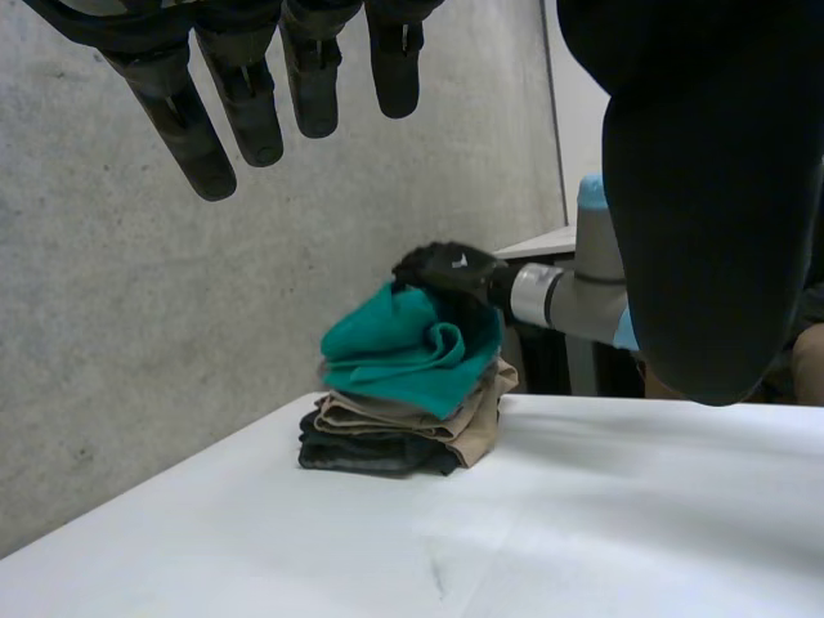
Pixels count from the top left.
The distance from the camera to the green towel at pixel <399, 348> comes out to 61.2 centimetres.
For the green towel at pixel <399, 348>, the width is 12.9 centimetres.
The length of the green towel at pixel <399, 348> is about 19.4 centimetres.
